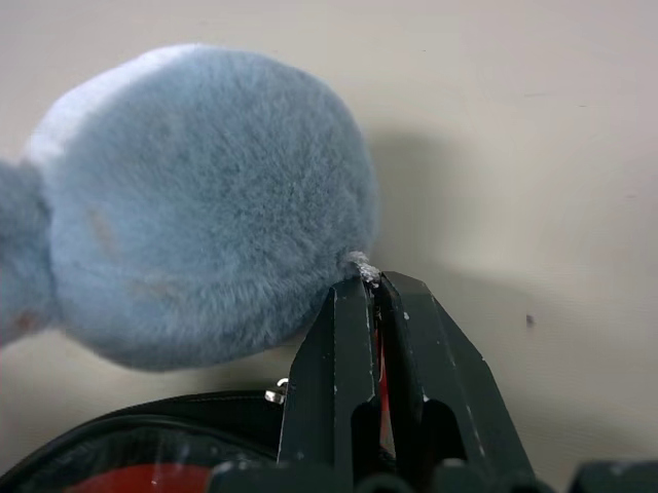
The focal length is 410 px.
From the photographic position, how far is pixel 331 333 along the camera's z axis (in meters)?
0.071

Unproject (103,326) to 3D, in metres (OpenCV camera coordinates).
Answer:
(-0.042, 0.015, 0.076)

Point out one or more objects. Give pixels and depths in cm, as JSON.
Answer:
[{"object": "fluffy grey-blue pompom", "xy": [196, 204], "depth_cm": 7.7}]

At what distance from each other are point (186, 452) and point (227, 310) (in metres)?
0.043

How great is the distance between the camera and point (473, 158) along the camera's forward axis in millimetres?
145

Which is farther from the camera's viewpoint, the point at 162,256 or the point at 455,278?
the point at 455,278

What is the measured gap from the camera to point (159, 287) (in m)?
0.076

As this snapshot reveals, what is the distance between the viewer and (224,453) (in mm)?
92

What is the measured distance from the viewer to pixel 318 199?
85mm

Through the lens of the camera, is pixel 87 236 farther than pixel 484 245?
No

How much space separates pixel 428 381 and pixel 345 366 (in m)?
0.013

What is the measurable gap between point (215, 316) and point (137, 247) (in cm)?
2.0

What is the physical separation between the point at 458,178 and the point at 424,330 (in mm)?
88

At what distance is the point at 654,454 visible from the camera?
0.308 ft

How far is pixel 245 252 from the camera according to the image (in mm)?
80

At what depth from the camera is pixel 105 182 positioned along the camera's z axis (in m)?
0.074

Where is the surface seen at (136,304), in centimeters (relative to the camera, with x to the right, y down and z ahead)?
(-3.5, 1.1, 7.5)
